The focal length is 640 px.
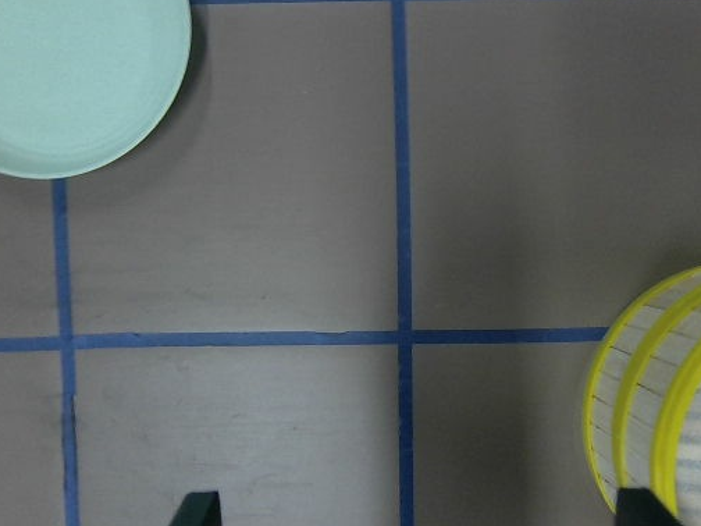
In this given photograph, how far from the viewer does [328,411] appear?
1.501 ft

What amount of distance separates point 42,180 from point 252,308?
0.567 feet

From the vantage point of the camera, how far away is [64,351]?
463mm

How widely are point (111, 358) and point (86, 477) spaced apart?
0.292 feet

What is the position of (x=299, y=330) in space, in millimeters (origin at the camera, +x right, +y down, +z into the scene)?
(-36, 48, 456)

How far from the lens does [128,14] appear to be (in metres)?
0.45

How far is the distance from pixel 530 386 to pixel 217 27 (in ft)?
1.09

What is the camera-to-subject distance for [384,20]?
17.61 inches

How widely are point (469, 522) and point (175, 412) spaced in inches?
8.82

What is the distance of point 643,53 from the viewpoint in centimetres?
44.2

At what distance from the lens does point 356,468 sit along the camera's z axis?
1.503 feet

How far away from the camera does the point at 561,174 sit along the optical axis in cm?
44.6

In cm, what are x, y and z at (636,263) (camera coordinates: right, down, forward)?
(20.0, 0.0, 44.6)

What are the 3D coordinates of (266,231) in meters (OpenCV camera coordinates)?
(-0.059, -0.022, 0.455)

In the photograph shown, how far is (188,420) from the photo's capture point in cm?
46.1

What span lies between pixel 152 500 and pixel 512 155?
355mm

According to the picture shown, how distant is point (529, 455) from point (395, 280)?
15.7 centimetres

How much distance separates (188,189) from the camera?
17.93 inches
